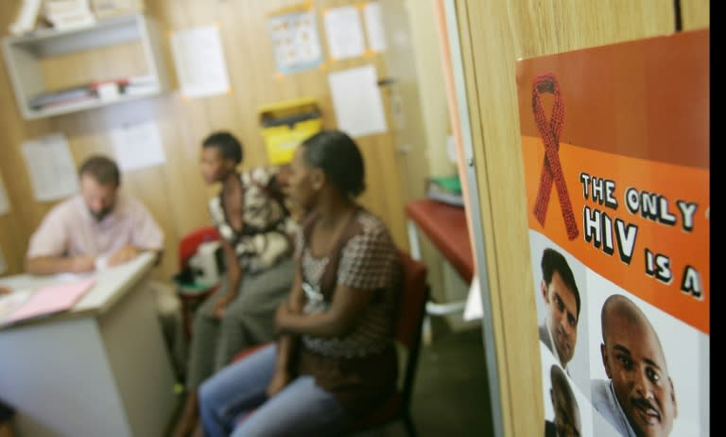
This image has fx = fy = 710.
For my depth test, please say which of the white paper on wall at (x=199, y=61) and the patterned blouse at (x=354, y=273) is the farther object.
the white paper on wall
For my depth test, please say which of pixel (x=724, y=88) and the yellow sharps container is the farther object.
the yellow sharps container
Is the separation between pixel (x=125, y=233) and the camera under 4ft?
nope
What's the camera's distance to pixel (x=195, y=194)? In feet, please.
10.7ft
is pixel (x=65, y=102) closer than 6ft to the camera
nope
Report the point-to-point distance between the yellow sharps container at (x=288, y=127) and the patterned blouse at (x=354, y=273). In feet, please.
4.5ft
